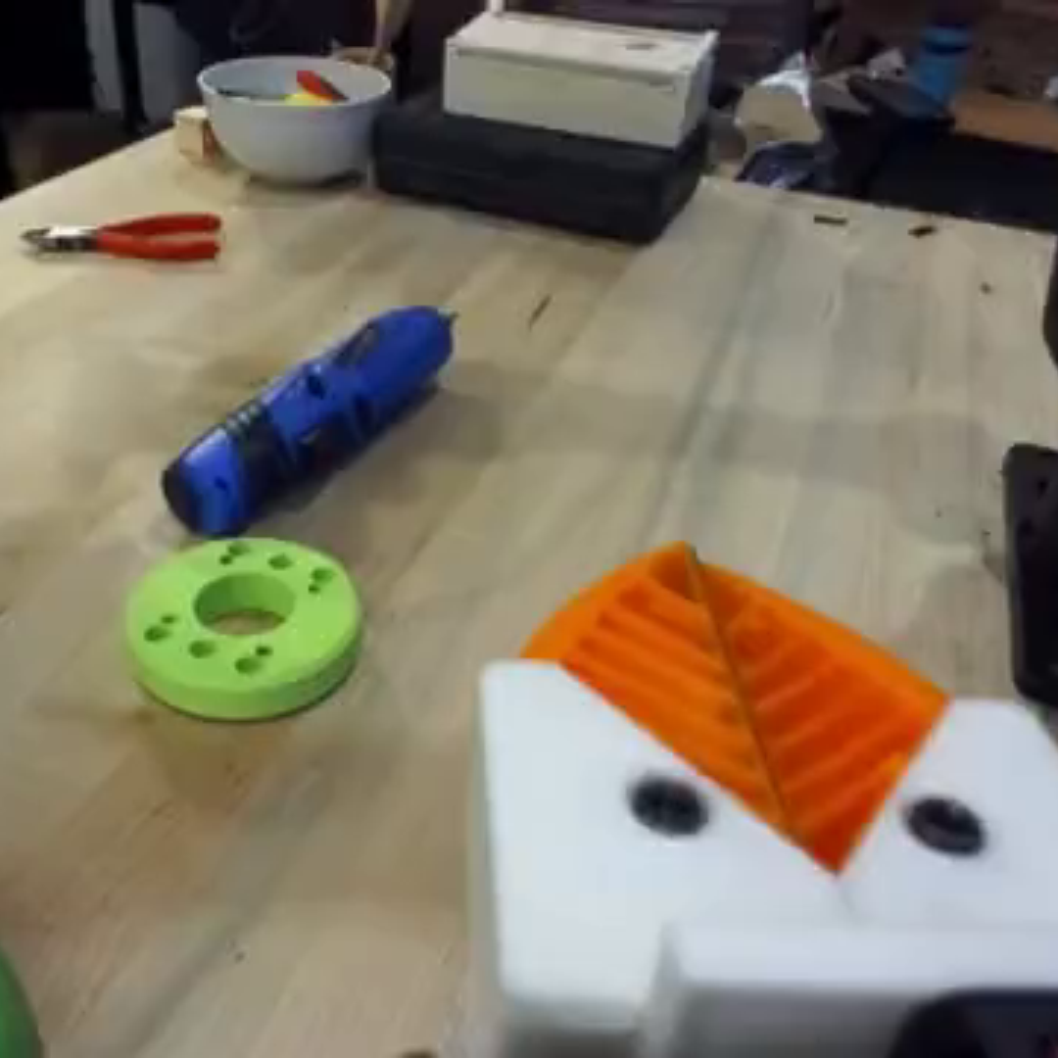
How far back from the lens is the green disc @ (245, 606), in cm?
42.8 cm.
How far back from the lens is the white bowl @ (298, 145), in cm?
81.7 cm.
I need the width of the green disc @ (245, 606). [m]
0.087 m.
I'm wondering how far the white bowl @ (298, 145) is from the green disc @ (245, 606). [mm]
510 mm.
